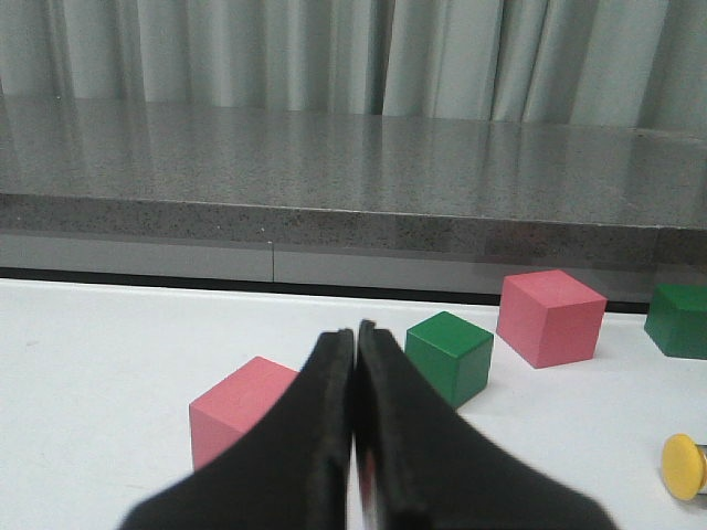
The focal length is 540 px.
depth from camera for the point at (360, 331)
Looks like 12 cm.
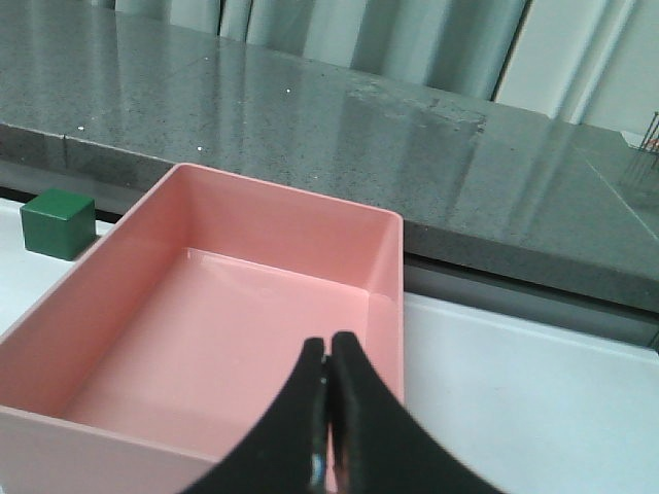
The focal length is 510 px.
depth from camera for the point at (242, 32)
Looks like 111 cm.
